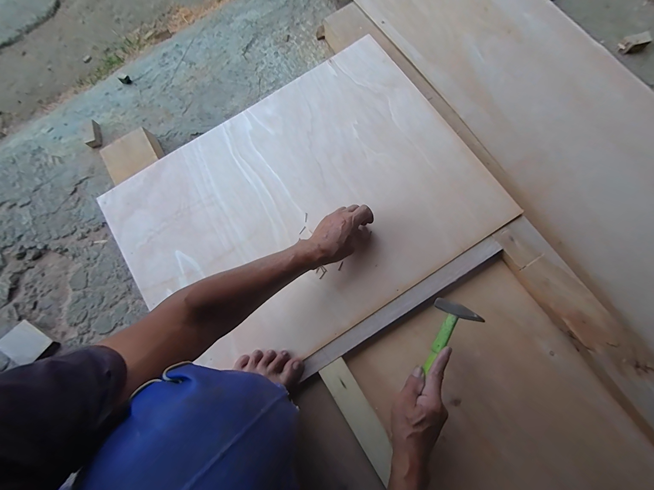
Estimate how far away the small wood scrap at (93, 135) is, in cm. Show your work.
Edges: (93, 119), (93, 148)
Physical span ≈ 7.9 cm
Span in pixels = 148 - 119 = 29 px
Focal length ≈ 280 px
Depth = focal length * physical span / span in pixels = 280 * 7.9 / 29 = 76.3 cm
